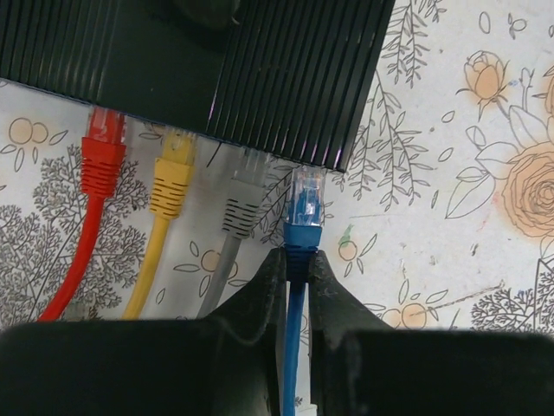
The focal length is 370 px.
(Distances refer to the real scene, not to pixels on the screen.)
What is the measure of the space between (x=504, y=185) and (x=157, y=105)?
141 millimetres

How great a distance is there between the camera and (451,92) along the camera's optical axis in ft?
0.487

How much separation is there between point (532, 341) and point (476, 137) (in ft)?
0.456

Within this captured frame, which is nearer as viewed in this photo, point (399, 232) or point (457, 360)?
point (457, 360)

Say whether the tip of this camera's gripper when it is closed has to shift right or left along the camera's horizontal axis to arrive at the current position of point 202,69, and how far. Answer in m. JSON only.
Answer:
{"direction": "left", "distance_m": 0.033}

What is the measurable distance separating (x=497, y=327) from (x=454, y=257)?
3.8cm

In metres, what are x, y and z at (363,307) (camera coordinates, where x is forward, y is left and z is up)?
(0.088, -0.021, -0.024)

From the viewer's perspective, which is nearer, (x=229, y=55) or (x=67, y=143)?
(x=229, y=55)

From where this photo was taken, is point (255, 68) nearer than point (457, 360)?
No

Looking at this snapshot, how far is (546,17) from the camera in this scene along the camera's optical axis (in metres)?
0.143

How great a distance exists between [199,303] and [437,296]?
0.342 feet

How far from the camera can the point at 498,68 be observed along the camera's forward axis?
0.480 ft

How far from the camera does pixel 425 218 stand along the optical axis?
154mm

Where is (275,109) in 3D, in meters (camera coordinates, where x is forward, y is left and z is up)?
(0.128, 0.000, 0.034)

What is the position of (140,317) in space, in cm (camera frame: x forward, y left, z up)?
(16.7, 6.0, -4.8)

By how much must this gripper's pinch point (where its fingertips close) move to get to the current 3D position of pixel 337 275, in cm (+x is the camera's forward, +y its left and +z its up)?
(1.1, -1.8, -0.9)

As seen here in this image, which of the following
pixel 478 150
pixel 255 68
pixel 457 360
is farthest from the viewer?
pixel 478 150

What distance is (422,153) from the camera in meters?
0.152

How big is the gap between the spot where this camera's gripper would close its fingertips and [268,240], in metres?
0.017

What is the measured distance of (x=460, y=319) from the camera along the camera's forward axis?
0.517 feet

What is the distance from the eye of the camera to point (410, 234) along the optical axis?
0.510 ft

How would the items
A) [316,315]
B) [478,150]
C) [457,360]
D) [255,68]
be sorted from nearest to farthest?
[457,360]
[316,315]
[255,68]
[478,150]

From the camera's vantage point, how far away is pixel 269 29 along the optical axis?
125 mm

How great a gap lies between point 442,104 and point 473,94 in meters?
0.013

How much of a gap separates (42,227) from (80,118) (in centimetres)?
5.0

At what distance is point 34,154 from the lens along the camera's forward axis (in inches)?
6.41

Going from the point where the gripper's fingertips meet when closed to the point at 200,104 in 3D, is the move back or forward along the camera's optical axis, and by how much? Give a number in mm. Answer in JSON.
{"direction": "back", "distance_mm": 19}
